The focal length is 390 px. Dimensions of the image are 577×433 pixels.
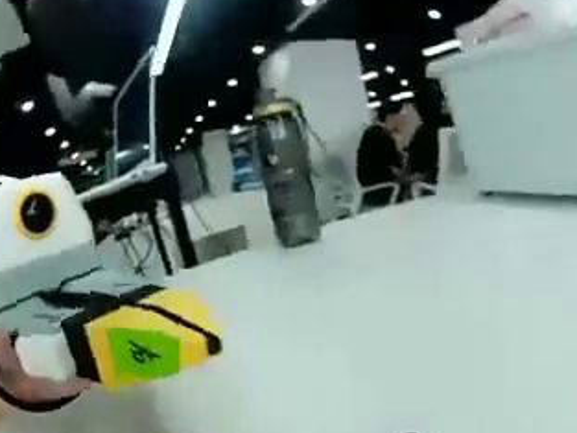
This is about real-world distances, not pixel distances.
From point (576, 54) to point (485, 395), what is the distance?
523 mm

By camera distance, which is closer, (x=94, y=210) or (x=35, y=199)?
(x=35, y=199)

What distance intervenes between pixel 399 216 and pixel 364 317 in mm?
406

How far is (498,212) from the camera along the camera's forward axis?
51.9cm

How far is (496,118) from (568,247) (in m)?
0.364

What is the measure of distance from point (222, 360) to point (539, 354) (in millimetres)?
204

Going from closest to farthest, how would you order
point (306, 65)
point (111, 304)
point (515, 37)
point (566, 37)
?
point (111, 304), point (566, 37), point (515, 37), point (306, 65)

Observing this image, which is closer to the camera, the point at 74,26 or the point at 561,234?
the point at 561,234

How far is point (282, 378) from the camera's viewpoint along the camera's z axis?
8.40 inches

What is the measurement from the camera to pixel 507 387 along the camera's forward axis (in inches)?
5.75

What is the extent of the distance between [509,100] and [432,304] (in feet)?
1.550

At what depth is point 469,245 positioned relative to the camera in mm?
383

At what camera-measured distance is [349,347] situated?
231mm

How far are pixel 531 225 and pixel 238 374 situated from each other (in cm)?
38.3

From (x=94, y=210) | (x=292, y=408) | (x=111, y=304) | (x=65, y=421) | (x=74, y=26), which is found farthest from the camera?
(x=74, y=26)

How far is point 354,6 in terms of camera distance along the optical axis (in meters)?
4.343

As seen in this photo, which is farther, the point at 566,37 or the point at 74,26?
the point at 74,26

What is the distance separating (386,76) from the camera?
542.7cm

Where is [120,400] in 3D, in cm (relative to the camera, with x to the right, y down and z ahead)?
(-12.0, 12.1, 23.0)

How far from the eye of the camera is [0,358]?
0.181 m

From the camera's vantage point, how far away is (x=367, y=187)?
317.6 cm

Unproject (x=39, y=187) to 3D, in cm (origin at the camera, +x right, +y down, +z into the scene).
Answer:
(-13.8, -2.4, 18.7)

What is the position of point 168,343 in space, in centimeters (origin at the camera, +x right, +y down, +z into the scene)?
(-4.1, 4.1, 12.1)
